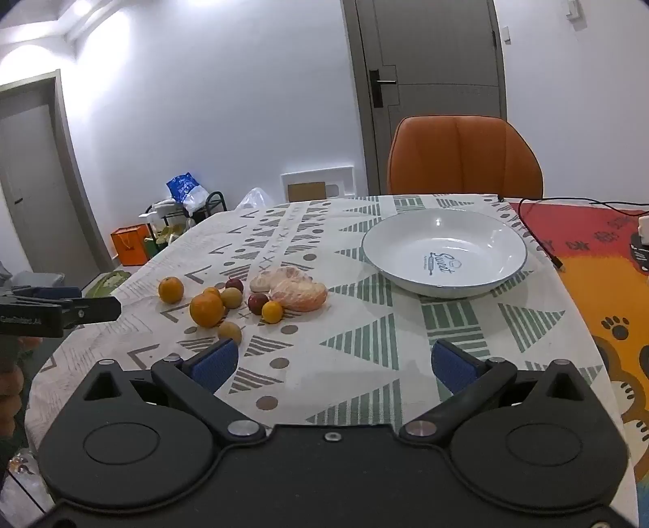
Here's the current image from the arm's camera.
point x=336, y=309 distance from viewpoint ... 0.3 meters.
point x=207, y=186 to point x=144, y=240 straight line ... 0.7 meters.
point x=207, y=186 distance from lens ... 2.0 meters.
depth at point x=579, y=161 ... 0.8 meters.
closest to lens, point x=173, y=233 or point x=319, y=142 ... Point x=319, y=142.
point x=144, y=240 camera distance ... 2.1 meters.
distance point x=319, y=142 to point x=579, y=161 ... 1.4 meters.
